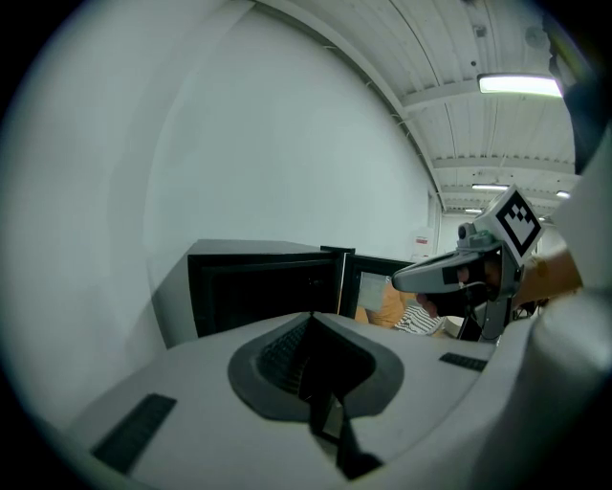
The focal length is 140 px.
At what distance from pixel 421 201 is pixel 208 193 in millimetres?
2965

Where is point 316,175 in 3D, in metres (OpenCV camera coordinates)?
(0.053, -0.372, 0.752)

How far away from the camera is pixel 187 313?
44.7 centimetres

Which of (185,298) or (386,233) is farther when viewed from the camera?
(386,233)

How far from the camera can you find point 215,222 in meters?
0.49

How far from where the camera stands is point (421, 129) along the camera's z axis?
157.2 cm

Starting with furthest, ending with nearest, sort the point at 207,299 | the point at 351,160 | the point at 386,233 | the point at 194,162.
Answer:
1. the point at 386,233
2. the point at 351,160
3. the point at 194,162
4. the point at 207,299

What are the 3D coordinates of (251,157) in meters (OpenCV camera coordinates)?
(-0.234, -0.361, 0.536)

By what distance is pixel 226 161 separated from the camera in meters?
0.47

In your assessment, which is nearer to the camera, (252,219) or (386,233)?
(252,219)

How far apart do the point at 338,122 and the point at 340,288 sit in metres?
1.04

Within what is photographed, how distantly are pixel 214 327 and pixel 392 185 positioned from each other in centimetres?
173.8

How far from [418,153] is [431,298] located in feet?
10.28

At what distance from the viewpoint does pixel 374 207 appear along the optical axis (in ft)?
3.76

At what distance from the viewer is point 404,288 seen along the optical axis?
0.502ft

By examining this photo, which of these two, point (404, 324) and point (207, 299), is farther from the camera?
point (404, 324)

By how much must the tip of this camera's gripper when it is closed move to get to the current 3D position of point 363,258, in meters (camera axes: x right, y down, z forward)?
(0.136, -0.013, 0.242)

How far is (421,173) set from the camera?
2128 mm

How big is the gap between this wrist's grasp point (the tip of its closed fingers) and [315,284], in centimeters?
32.3

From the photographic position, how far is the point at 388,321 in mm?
1017

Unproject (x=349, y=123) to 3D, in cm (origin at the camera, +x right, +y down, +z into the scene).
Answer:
(31.3, -88.5, 87.2)

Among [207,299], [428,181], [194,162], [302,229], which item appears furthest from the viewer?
[428,181]

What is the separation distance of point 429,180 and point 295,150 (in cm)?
374.9

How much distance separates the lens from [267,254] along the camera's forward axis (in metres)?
0.27

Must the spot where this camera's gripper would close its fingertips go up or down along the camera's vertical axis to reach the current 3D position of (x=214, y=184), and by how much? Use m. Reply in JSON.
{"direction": "up", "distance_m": 0.274}

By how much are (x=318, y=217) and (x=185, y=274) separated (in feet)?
2.23

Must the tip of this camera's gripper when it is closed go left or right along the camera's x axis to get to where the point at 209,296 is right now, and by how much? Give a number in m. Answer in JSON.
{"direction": "left", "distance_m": 0.173}
